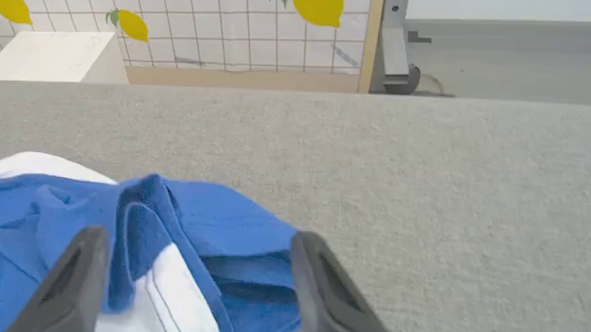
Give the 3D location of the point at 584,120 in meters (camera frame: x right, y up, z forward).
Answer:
(0.179, 0.027, 0.350)

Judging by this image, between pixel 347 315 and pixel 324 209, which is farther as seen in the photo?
pixel 324 209

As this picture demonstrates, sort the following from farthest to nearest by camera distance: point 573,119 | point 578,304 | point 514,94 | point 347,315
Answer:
point 514,94 > point 573,119 > point 578,304 > point 347,315

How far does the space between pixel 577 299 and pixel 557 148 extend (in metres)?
0.113

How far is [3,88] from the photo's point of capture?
0.375 m

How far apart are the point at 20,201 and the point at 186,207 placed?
0.339 ft

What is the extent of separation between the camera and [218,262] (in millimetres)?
197

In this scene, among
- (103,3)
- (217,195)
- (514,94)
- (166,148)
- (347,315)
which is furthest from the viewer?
(514,94)

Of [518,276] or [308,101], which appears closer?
[518,276]

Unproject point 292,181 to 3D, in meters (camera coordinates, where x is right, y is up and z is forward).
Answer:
(-0.002, -0.009, 0.287)

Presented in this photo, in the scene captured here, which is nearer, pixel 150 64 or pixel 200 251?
pixel 200 251

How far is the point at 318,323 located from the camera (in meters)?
0.089

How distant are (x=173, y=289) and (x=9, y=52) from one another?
0.851 metres

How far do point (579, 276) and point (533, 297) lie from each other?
0.028m

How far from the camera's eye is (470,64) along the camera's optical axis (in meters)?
0.983

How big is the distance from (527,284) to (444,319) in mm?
45

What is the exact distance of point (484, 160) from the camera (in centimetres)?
31.1

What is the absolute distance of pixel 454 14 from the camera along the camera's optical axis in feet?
3.193

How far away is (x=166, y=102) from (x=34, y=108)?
0.350 ft

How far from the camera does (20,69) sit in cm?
77.9

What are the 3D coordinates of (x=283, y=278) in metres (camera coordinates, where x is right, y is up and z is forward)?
(-0.005, -0.047, 0.203)

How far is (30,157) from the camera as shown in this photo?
0.264 m

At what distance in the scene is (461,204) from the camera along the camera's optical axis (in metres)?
0.280
